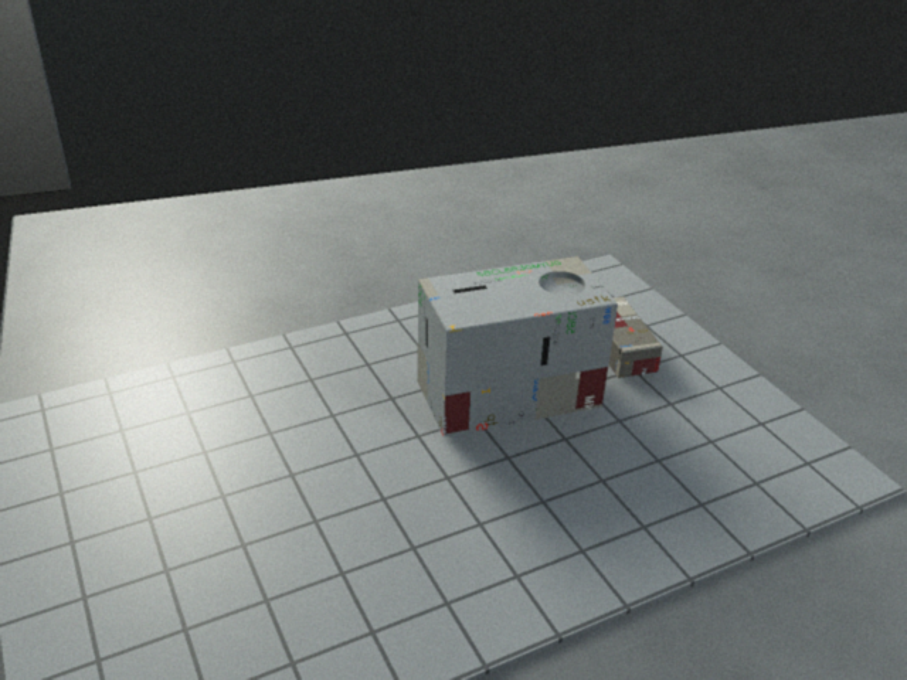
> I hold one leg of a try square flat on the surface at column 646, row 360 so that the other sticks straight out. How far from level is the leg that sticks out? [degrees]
around 0 deg
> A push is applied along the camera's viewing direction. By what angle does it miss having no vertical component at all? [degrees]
around 35 deg
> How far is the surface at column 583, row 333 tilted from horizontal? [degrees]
around 90 deg
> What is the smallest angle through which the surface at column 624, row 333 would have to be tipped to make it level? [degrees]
around 0 deg
